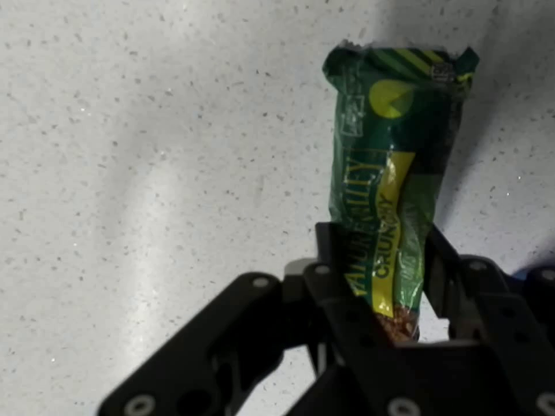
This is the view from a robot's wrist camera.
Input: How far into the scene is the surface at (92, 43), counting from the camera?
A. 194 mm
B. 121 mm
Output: A. 194 mm
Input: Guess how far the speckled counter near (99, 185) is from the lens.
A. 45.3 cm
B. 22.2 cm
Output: B. 22.2 cm
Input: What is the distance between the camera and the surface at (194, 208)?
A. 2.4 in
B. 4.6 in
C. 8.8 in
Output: C. 8.8 in
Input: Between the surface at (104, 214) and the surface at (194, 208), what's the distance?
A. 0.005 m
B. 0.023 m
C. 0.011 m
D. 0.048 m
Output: D. 0.048 m
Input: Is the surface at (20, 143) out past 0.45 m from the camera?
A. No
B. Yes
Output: A. No
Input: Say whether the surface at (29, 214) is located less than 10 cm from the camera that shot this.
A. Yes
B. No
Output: B. No
